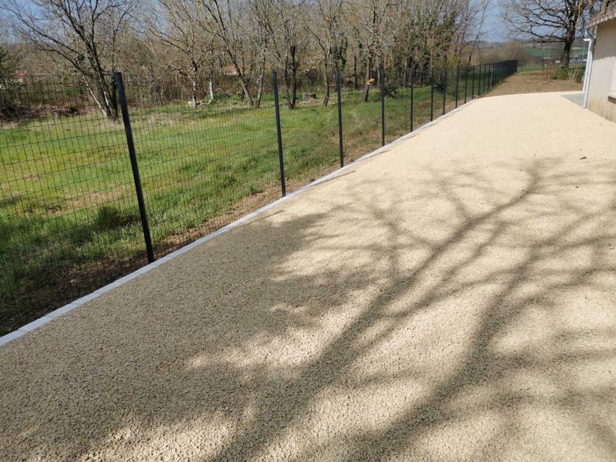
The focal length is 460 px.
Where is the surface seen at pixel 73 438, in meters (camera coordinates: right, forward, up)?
(-1.16, 2.26, -1.03)

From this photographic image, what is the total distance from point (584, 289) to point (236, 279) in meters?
2.74

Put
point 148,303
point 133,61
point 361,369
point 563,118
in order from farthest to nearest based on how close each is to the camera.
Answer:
point 133,61 → point 563,118 → point 148,303 → point 361,369

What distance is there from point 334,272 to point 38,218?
492 cm

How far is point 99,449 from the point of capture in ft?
7.14

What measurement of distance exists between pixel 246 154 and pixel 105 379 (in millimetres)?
6831

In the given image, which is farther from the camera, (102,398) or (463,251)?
(463,251)

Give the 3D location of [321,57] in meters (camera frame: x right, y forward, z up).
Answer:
(0.79, 26.72, 10.18)

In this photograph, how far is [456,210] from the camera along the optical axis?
17.4 feet

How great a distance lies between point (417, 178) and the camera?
6902mm

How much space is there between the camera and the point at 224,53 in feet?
80.8

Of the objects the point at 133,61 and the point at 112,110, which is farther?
the point at 133,61

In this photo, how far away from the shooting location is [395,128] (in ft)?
42.4

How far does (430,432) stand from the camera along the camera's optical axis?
2.13 meters

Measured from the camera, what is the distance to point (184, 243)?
542 cm

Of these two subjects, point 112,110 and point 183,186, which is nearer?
point 112,110

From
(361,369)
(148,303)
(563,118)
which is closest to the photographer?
(361,369)

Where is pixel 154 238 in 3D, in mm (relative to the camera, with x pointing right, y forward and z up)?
(-1992, 5902, -97)

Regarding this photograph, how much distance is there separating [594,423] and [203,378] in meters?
2.00

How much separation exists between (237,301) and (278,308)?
1.26ft

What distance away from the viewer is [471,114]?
14.7 m

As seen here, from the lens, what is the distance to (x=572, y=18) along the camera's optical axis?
99.8 feet

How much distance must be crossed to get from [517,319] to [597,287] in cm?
81
